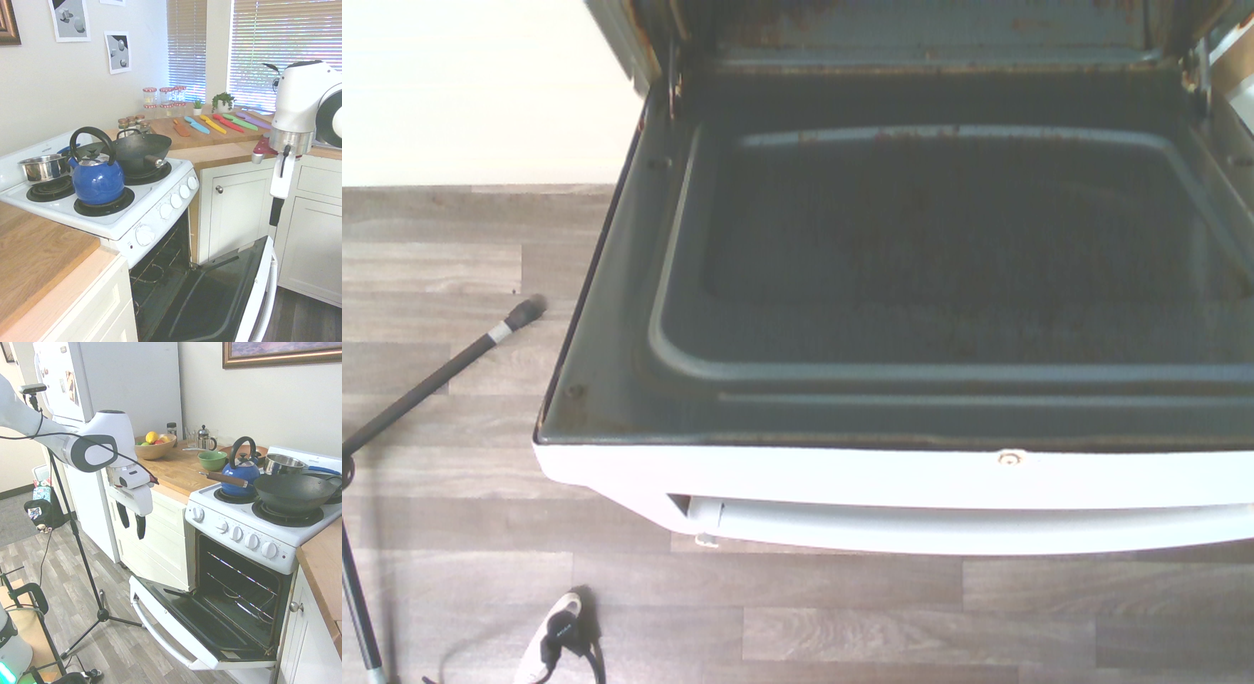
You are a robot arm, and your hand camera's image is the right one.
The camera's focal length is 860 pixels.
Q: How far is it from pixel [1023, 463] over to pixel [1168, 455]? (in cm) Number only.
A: 7
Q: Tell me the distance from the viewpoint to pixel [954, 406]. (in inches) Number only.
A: 18
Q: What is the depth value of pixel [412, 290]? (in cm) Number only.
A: 118
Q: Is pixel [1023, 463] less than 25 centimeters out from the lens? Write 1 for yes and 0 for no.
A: 0
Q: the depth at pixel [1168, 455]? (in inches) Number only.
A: 17
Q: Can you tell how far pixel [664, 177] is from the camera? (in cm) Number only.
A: 60
